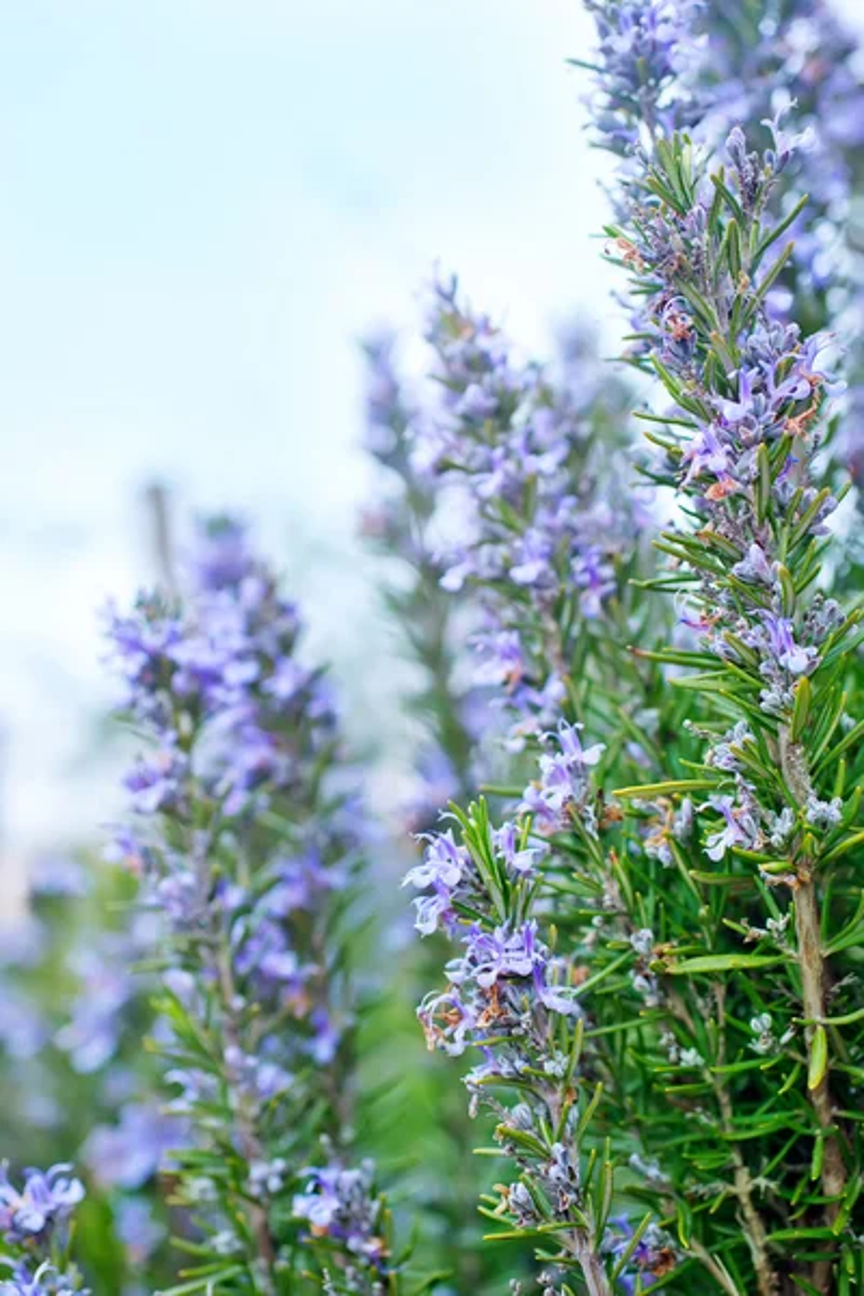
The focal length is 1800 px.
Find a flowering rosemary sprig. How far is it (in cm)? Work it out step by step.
Location: (415, 588)
Edge pixels: (381, 338), (450, 795)
Size in the image = √((450 − 381)² + (795 − 338)²) = 462 px
Real size ≈ 15.5 cm
Depth = focal length × real size ÷ size in the image = 1800 × 15.5 ÷ 462 = 60.4 cm
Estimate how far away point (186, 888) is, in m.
0.457
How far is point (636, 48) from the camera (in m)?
0.403
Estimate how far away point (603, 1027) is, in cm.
39.7
